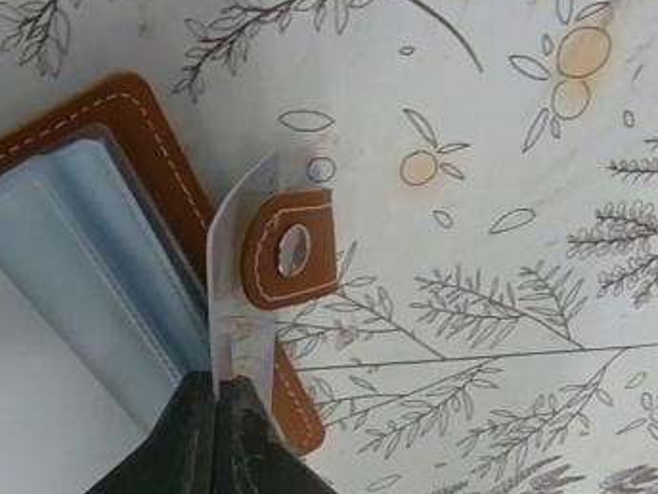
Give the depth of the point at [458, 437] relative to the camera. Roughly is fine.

0.22 m

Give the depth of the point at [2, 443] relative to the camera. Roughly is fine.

0.16 m

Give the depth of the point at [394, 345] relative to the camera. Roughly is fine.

0.20 m

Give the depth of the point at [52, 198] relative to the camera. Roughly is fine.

0.15 m

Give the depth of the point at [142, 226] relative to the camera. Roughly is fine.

0.15 m

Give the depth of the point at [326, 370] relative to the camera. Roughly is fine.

0.20 m

